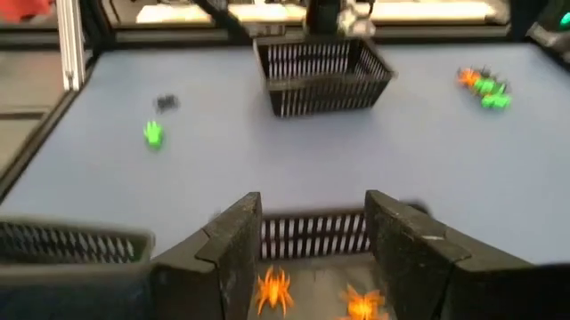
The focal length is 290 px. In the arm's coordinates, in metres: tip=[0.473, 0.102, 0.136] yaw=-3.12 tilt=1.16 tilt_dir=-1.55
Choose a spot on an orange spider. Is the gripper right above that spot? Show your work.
Orange spider: at (272, 292)
Spot straight below the gripper: below the picture
Gap right in the picture ≈ -0.020 m
Gap up in the picture ≈ 0.020 m
Picture right, in the arm's axes = (cos(yaw), sin(yaw)) = (cos(-3.12), sin(-3.12)) = (-1.000, -0.022)
Picture up, in the arm's axes = (-sin(yaw), cos(yaw)) = (0.022, -1.000)
Move = gap right × picture right + gap up × picture up = -0.020 × (-1.000, -0.022) + 0.020 × (0.022, -1.000) = (0.020, -0.020) m
New position = tip + move = (0.473, 0.102) + (0.020, -0.020) = (0.493, 0.082) m
Length of the move = √(0.020² + (-0.020)²) = 0.028 m
Lined up (within 0.02 m)? 0.028 ≥ 0.02, so no
